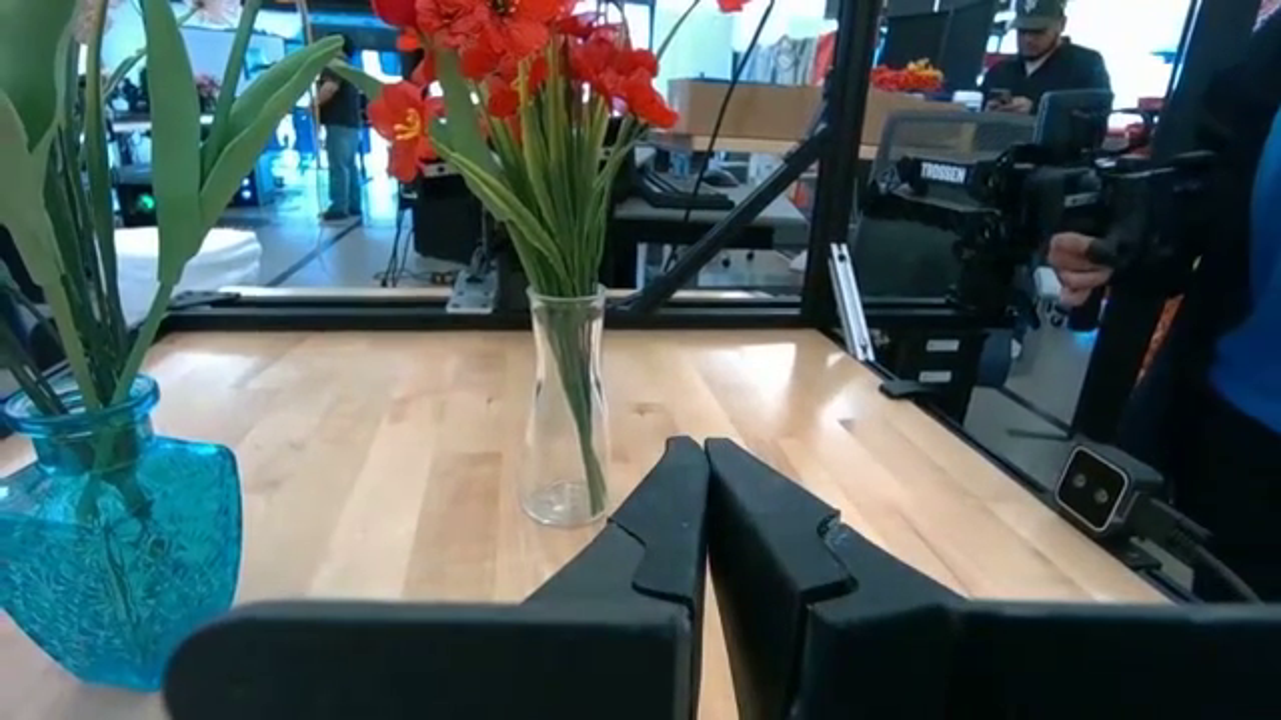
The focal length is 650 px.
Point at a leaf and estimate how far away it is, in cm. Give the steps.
Position in the image: (291, 81)
Edges: (201, 198), (313, 45)
Apparent size = sqrt((313 - 201)^2 + (198 - 45)^2) = 190 px
Physical size: about 7.6 cm
Distance from the camera = focal length * physical size / apparent size = 650 * 7.6 / 190 = 26.0 cm
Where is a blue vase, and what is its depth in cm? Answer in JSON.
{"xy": [123, 507], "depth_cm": 24.9}
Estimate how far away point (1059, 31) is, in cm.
322.5
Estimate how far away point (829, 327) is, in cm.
82.3
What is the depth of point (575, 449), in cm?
39.0
